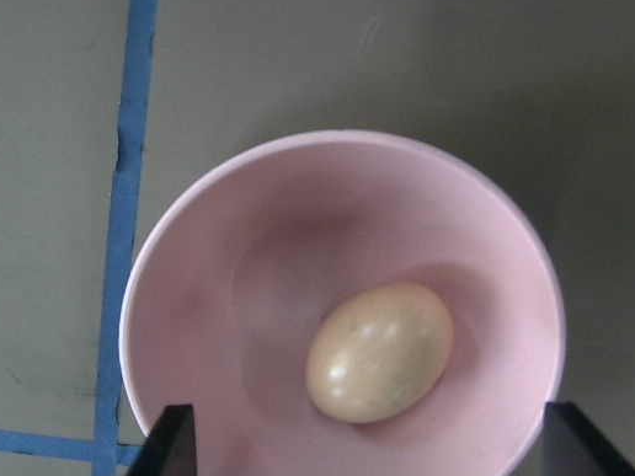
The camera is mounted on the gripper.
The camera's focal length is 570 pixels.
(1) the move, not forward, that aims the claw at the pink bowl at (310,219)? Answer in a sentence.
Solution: The move is 1.6cm to the left and 5.0cm up.
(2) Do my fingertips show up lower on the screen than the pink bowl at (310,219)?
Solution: Yes.
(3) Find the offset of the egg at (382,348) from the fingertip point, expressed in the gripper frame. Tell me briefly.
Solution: 0.9cm to the right, 0.7cm up and 3.6cm forward, gripper frame.
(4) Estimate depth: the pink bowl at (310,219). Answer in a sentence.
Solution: I'd estimate 20.8cm.
